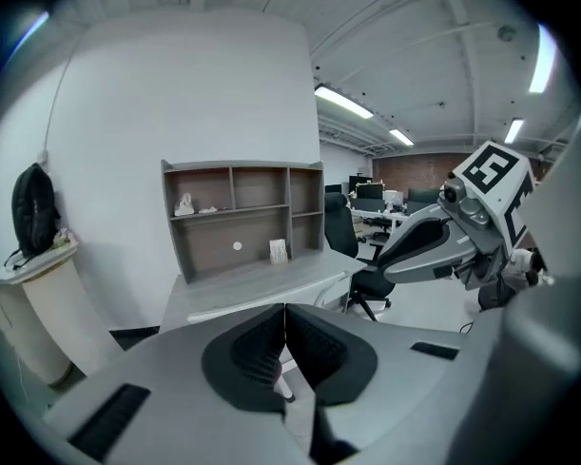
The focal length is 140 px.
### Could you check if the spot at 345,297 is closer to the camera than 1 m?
Yes.

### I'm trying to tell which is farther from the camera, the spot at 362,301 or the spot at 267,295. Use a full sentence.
Depth comparison of the spot at 362,301 and the spot at 267,295: the farther is the spot at 362,301.

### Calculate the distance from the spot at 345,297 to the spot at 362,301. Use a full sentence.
The actual distance between the spot at 345,297 and the spot at 362,301 is close to 0.565 m.

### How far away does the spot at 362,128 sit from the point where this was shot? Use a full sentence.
From the viewpoint of this photo, the spot at 362,128 is 3.091 m away.

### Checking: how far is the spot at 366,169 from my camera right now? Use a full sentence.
The spot at 366,169 lies at roughly 4.578 m from the camera.

